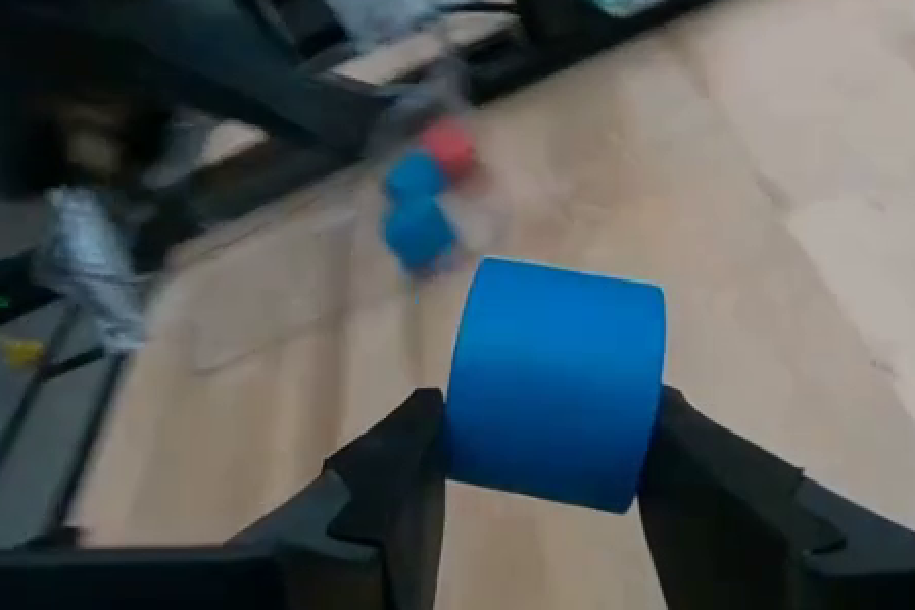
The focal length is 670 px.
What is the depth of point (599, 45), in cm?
46.7
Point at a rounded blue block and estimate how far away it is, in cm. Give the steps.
Position in the image: (558, 360)
Endpoints: (535, 493), (575, 272)
Span in the image = √((575 - 535)² + (493 - 272)²) = 225 px
Actual span ≈ 3.5 cm
Distance from the camera = focal length × actual span / span in the image = 670 × 3.5 / 225 = 10.4 cm
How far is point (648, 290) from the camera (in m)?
0.107
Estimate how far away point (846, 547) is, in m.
0.060
